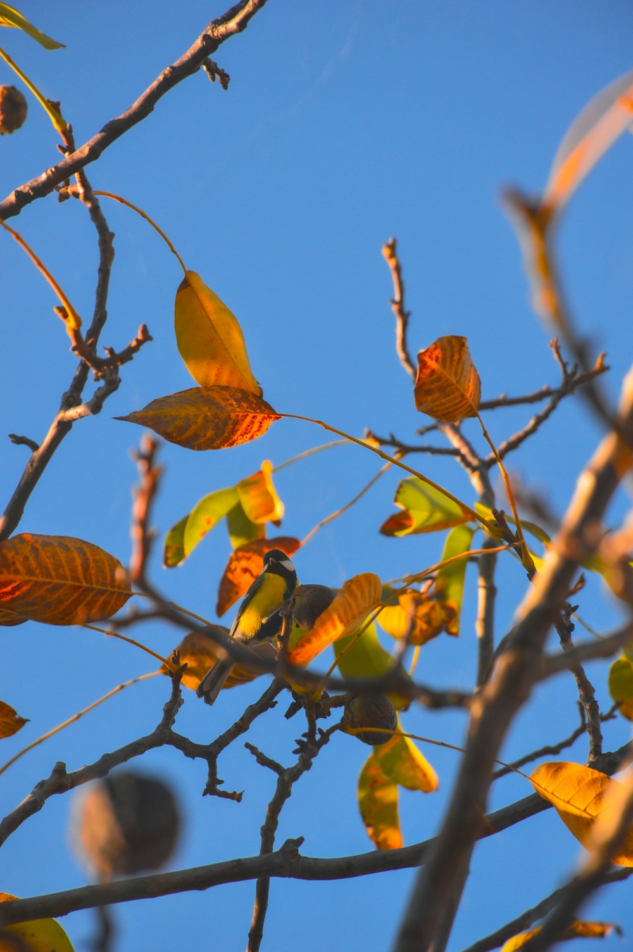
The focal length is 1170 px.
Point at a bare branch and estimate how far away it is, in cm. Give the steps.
Pixel: (399, 307)
Edges: (389, 238), (412, 379)
Apparent span = √((412 - 389)² + (379 - 238)²) = 143 px
Physical span ≈ 11.5 cm
Distance from the camera = focal length × physical span / apparent span = 1170 × 11.5 / 143 = 94.1 cm
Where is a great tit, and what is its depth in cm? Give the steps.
Pixel: (255, 617)
Edges: (206, 701), (287, 558)
Apparent span = √((287 - 206)² + (701 - 558)²) = 164 px
Physical span ≈ 13.5 cm
Distance from the camera = focal length × physical span / apparent span = 1170 × 13.5 / 164 = 96.3 cm
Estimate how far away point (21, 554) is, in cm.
58.1
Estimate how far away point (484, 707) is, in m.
0.40
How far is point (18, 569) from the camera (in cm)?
58.0
